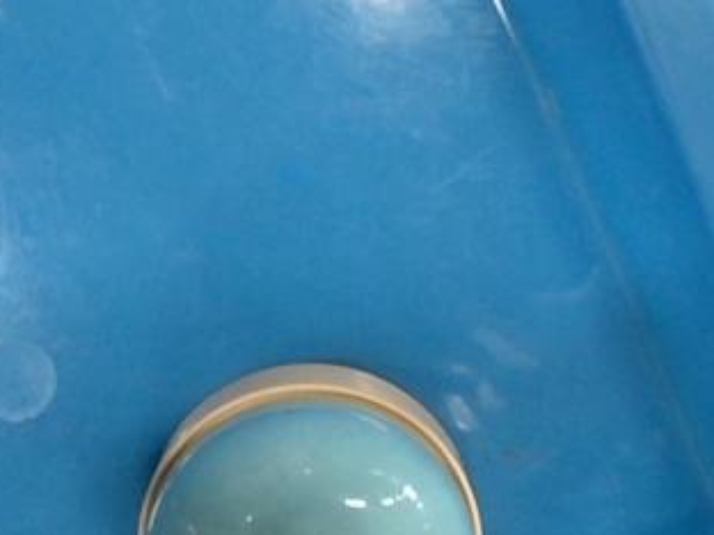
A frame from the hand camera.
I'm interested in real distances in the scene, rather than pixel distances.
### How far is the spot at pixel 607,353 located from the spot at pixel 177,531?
~0.088 metres

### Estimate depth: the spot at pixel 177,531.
About 0.146 metres from the camera.

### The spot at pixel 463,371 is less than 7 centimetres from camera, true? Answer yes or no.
no

